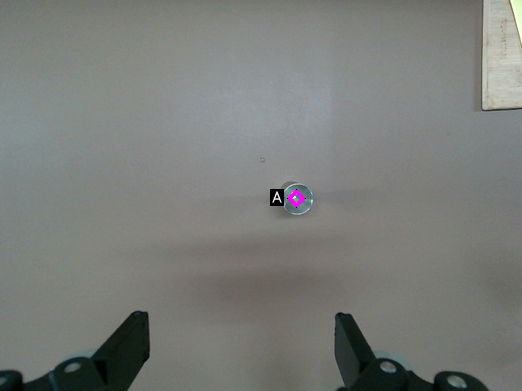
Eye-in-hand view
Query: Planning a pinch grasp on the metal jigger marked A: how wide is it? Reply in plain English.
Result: From the image, the width of the metal jigger marked A is estimated at 2 inches.
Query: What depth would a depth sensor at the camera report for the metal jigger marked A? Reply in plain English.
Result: Seen from the camera, the metal jigger marked A lies at a depth of 20 inches.
